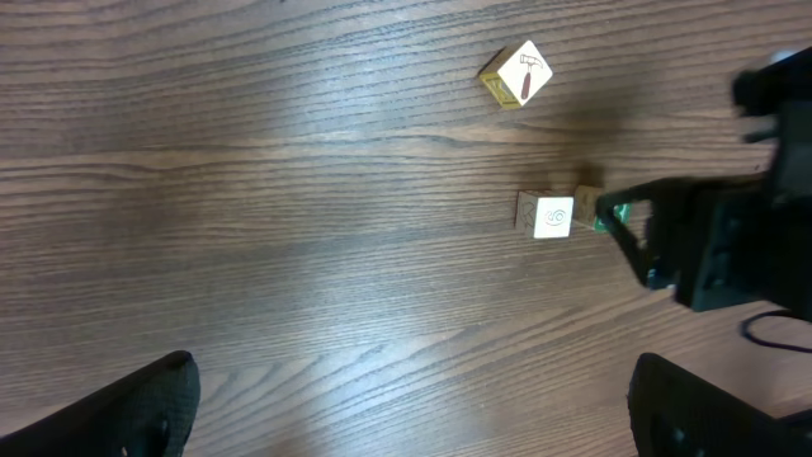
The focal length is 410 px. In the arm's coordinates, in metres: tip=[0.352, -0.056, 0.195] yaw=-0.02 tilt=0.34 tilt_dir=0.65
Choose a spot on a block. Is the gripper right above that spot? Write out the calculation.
Block: at (517, 74)
Where the gripper would land: (328, 207)
Error right in the picture ~ 0.121 m
Error up in the picture ~ 0.088 m
Picture right, in the arm's axes = (cos(yaw), sin(yaw)) = (cos(-0.02), sin(-0.02)) = (1.000, -0.020)
Picture up, in the arm's axes = (-sin(yaw), cos(yaw)) = (0.020, 1.000)
Move = error right * picture right + error up * picture up = 0.121 * (1.000, -0.020) + 0.088 * (0.020, 1.000) = (0.123, 0.086) m
Goal = tip + move = (0.352, -0.056) + (0.123, 0.086) = (0.475, 0.030) m
Distance to move = sqrt(0.123**2 + 0.086**2) = 0.150 m
Lined up (within 0.02 m)? 0.150 >= 0.02, so no
